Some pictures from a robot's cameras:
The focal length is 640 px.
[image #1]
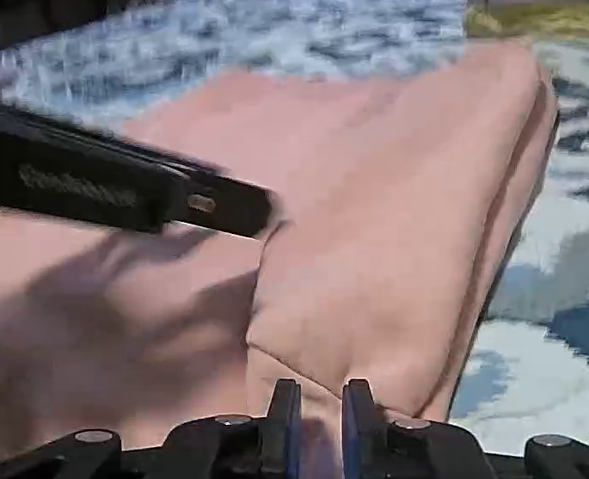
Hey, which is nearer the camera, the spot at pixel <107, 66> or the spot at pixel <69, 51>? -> spot at pixel <107, 66>
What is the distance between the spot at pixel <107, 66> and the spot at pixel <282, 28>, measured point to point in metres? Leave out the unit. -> 0.203
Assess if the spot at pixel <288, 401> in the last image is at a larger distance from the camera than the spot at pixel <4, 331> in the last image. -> No.
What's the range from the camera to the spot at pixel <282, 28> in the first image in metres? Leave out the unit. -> 0.655
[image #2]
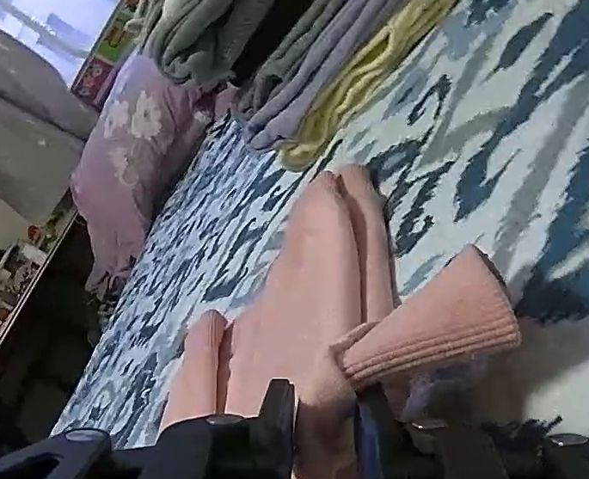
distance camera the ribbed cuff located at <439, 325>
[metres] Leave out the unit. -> 0.138
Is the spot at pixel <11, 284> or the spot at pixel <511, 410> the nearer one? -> spot at pixel <511, 410>
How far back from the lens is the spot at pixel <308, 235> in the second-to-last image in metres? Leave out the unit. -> 0.228
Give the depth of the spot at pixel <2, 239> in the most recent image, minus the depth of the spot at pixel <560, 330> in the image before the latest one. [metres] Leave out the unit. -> 2.123
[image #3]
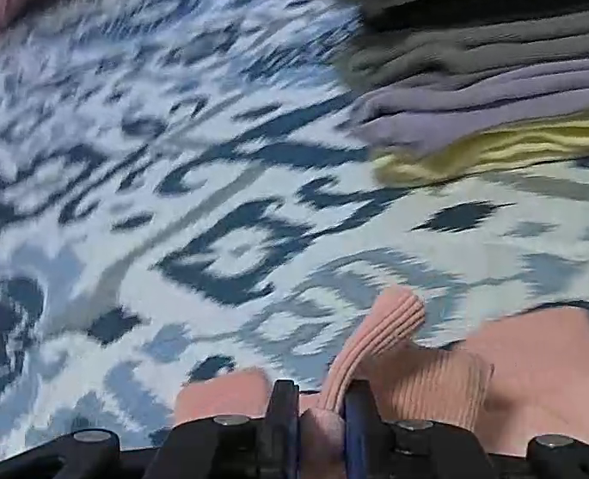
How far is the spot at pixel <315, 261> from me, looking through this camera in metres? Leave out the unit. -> 0.346
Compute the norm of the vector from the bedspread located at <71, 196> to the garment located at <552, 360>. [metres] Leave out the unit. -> 0.394
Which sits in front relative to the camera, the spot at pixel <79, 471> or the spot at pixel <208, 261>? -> spot at pixel <79, 471>
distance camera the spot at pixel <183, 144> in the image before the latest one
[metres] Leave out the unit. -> 1.403
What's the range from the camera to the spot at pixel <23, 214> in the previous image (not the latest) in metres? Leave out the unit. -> 2.091
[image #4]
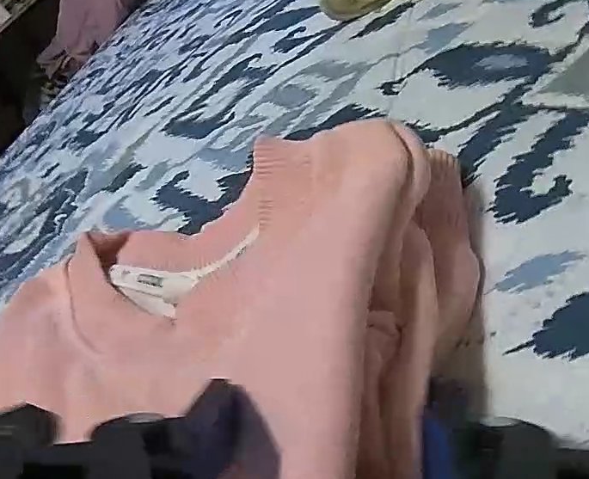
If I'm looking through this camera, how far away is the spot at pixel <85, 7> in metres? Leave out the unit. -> 1.334
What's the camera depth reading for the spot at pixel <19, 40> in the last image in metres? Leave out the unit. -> 1.962
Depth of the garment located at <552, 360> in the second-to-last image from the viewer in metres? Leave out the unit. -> 0.226
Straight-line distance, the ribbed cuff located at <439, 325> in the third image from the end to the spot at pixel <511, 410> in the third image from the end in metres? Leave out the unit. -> 0.048
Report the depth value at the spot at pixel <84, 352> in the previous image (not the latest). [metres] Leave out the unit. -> 0.349
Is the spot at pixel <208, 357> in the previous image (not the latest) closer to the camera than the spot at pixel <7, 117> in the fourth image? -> Yes.
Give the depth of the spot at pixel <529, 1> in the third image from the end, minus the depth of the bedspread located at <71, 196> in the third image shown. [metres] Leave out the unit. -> -0.188
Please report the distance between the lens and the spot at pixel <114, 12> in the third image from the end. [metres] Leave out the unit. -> 1.813
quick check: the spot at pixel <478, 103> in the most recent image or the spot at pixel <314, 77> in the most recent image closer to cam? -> spot at pixel <478, 103> in the most recent image
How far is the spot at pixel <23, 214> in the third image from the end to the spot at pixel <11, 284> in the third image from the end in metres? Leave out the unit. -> 0.333
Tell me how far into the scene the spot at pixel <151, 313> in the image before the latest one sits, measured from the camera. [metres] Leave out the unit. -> 0.355
